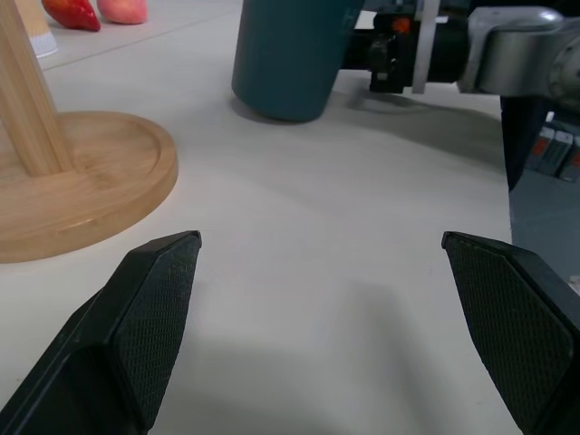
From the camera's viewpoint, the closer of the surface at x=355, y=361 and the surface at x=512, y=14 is the surface at x=355, y=361.
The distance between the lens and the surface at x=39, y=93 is 163 millimeters.
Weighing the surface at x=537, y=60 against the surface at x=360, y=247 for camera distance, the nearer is the surface at x=360, y=247.
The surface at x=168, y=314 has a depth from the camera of 78 millimeters.
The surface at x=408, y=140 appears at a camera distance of 265 millimeters.
